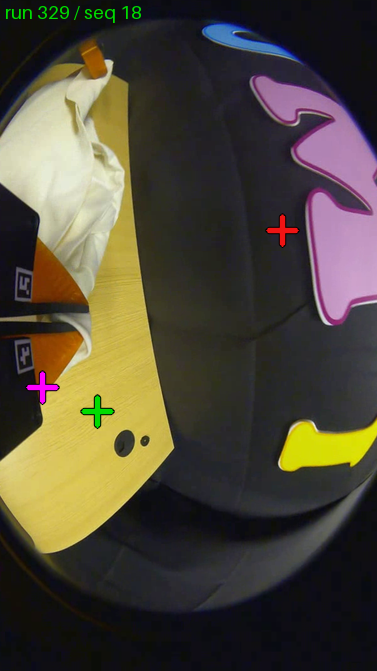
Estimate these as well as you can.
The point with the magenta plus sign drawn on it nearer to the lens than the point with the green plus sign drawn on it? Yes.
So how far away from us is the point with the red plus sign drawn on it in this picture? About 19.1 cm.
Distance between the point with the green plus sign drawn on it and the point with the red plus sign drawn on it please About 38.6 cm.
